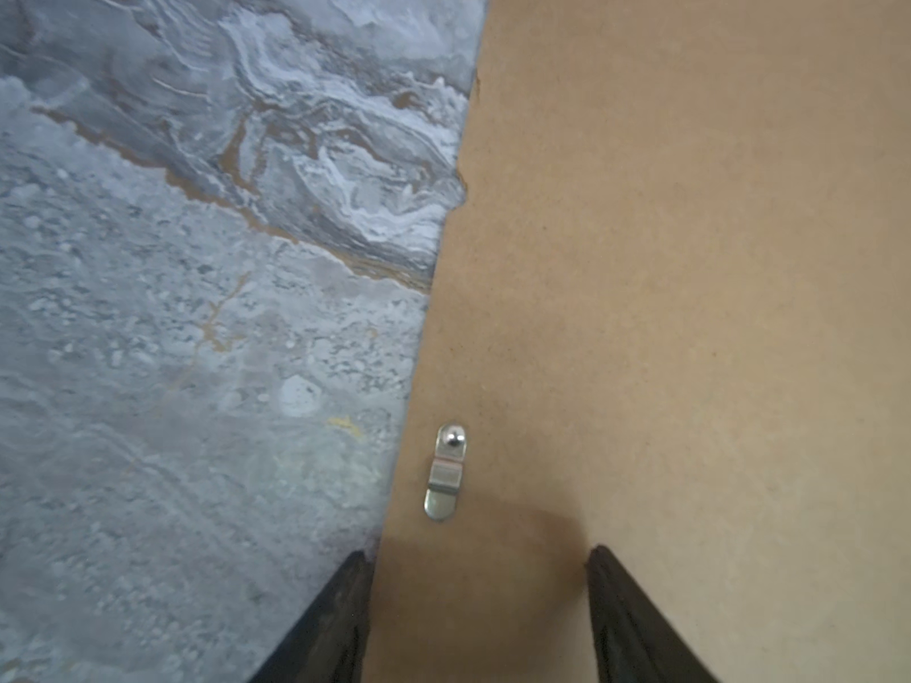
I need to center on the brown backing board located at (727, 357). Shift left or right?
Right
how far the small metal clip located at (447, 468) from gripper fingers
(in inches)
1.0 in
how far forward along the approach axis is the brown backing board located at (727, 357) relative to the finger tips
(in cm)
3.3 cm
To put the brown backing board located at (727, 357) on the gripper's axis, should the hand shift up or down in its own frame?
Up
